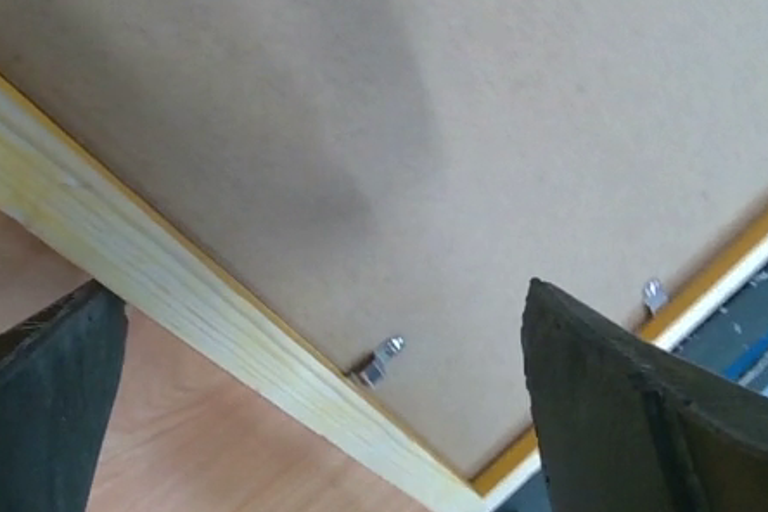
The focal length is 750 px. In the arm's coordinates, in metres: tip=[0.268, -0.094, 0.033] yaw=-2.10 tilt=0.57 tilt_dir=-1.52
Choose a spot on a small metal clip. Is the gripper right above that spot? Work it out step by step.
Small metal clip: at (369, 372)
Where the gripper would land: (269, 226)
Gap right in the image ≈ 0.027 m
Gap up in the image ≈ -0.058 m
Image right, in the arm's axes = (cos(yaw), sin(yaw)) = (cos(-2.10), sin(-2.10)) = (-0.505, -0.863)
Image up, in the arm's axes = (-sin(yaw), cos(yaw)) = (0.863, -0.505)
Move = gap right * image right + gap up * image up = 0.027 * (-0.505, -0.863) + (-0.058) * (0.863, -0.505) = (-0.064, 0.006) m
Target = tip + move = (0.268, -0.094) + (-0.064, 0.006) = (0.204, -0.088) m
Distance to move = sqrt((-0.064)^2 + 0.006^2) = 0.064 m
Lined up (within 0.02 m)? 0.064 >= 0.02, so no
